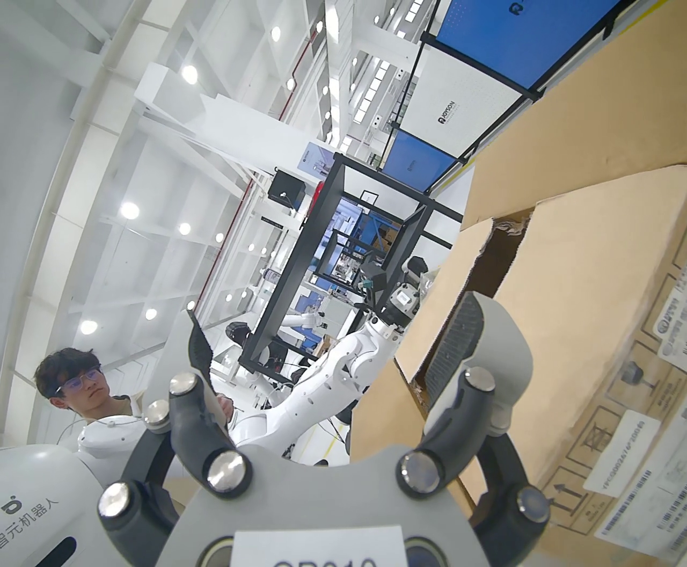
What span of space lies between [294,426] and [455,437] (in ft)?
1.814

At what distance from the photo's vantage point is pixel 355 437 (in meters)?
0.361

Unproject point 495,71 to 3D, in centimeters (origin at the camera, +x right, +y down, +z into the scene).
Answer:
(137.1, -184.5, 195.2)

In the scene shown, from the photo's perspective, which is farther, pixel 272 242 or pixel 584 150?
pixel 272 242

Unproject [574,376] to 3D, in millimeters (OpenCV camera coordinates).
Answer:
(139, 48, 140)

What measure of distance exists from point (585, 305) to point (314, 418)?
1.679ft

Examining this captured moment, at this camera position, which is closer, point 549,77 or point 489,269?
point 489,269

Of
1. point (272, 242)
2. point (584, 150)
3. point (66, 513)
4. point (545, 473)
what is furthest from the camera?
point (272, 242)

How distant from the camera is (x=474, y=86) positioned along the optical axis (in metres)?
2.189

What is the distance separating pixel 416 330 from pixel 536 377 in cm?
22.3

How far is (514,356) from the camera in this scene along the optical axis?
81 millimetres

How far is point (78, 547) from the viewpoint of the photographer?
287 mm

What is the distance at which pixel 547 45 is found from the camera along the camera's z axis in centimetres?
156.0

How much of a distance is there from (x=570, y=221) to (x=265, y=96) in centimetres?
610.9

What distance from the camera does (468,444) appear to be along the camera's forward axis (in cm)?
6.6

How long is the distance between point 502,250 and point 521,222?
0.167 feet

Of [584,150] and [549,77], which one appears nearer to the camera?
[584,150]

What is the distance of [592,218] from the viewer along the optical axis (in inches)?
6.53

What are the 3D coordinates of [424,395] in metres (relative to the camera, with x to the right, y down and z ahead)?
(0.107, 0.123, 0.304)

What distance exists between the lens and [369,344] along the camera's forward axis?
51.0 cm

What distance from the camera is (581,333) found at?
0.147 meters

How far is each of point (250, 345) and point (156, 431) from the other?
2.770 feet

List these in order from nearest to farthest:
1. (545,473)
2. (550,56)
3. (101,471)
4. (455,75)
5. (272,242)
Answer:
(545,473) < (101,471) < (550,56) < (455,75) < (272,242)
